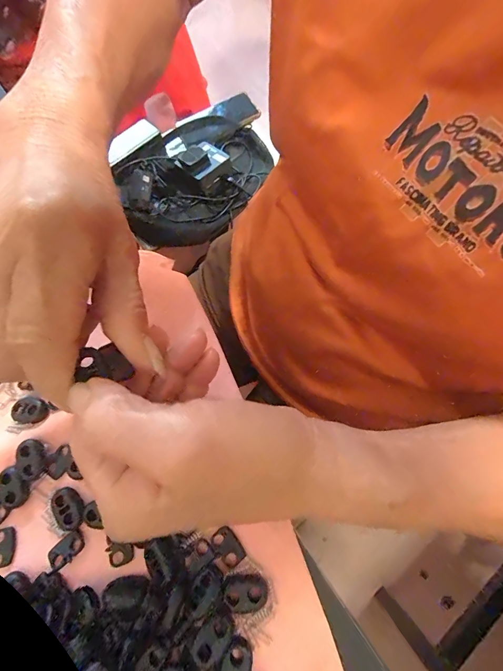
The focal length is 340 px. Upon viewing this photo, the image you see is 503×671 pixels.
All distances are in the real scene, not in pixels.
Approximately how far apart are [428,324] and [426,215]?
0.310 ft

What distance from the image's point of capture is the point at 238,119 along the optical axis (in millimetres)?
660

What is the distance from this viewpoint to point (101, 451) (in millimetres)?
121

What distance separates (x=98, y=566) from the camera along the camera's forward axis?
0.557 feet

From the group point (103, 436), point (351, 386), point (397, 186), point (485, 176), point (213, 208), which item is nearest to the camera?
point (103, 436)

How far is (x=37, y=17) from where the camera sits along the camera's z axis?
101.2 centimetres

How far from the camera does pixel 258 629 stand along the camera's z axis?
0.522ft

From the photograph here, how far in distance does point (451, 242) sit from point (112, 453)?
0.170m

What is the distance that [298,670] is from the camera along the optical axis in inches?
5.92

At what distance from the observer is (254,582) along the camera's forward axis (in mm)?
165

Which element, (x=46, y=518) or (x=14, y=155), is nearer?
(x=14, y=155)

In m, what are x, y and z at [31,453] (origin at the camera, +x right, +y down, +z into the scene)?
(-0.121, 0.065, 0.186)

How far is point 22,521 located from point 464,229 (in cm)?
26.6

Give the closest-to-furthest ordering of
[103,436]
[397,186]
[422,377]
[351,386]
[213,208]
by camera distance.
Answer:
1. [103,436]
2. [397,186]
3. [422,377]
4. [351,386]
5. [213,208]

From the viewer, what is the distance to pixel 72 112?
160 mm

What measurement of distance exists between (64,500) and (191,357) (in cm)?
10.4

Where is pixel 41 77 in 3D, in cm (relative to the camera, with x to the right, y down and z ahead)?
(-10.4, -12.8, 16.8)

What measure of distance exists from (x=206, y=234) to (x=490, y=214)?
496 mm

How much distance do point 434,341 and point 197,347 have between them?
0.161m

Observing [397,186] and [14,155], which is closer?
[14,155]

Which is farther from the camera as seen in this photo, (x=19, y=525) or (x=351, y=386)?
(x=351, y=386)

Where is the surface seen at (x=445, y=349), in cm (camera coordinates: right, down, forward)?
(12.7, 0.9, 22.1)

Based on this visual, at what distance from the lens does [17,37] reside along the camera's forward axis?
3.274 feet
